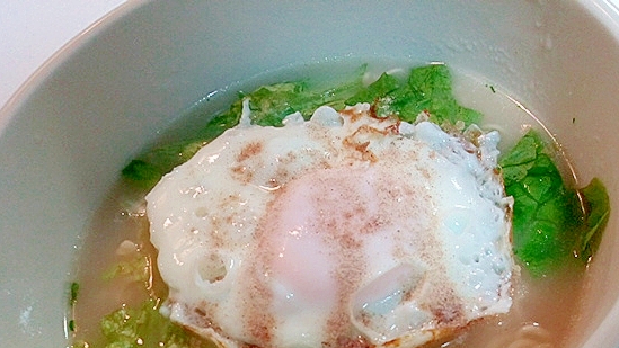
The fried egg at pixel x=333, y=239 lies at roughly 28.9 cm from the camera.
